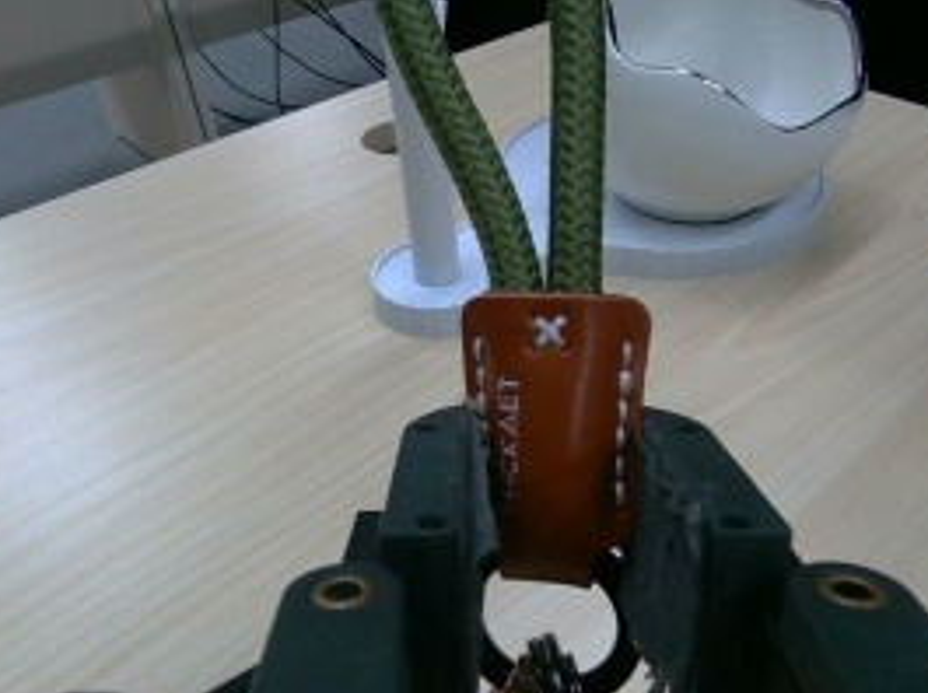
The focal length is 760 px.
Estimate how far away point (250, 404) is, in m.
0.30
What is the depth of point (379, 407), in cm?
30.0
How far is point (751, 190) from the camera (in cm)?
32.6
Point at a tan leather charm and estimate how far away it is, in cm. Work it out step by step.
Location: (555, 344)
Edge pixels: (556, 295), (556, 579)
Size in the image = 579 − 295 = 284 px
Physical size ≈ 3.5 cm
Depth = focal length × physical size / size in the image = 760 × 3.5 / 284 = 9.4 cm
